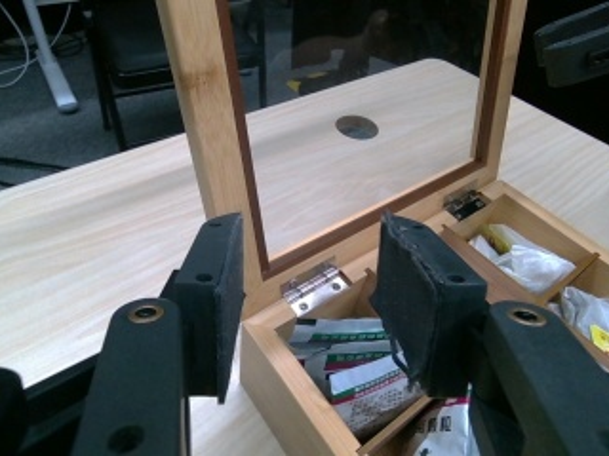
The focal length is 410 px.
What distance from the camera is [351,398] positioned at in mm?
189

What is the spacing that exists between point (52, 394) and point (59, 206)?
0.333 meters

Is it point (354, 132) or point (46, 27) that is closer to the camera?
point (354, 132)

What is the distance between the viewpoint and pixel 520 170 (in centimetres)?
45.8

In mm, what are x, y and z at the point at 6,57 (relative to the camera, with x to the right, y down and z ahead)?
(-1276, -731, 1676)

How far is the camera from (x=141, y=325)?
2.65 inches

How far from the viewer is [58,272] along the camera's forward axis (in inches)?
11.78

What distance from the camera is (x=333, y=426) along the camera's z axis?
18.1 centimetres

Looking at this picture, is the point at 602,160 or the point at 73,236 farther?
the point at 602,160

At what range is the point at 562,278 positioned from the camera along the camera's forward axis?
26.5 cm

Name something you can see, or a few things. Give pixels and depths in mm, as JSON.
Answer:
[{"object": "wooden tea box", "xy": [294, 365], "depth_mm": 196}, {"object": "light wooden table", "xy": [18, 257], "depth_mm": 303}]

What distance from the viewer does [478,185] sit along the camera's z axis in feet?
1.009

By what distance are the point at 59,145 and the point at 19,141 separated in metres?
0.138

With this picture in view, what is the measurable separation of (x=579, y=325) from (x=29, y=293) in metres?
0.360

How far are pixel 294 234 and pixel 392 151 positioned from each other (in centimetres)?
8.3

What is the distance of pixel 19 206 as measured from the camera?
1.111 feet

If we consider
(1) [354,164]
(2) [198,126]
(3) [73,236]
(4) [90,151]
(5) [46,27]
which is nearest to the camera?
(2) [198,126]

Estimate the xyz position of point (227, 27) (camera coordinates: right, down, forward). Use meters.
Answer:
(-0.029, -0.075, 0.152)
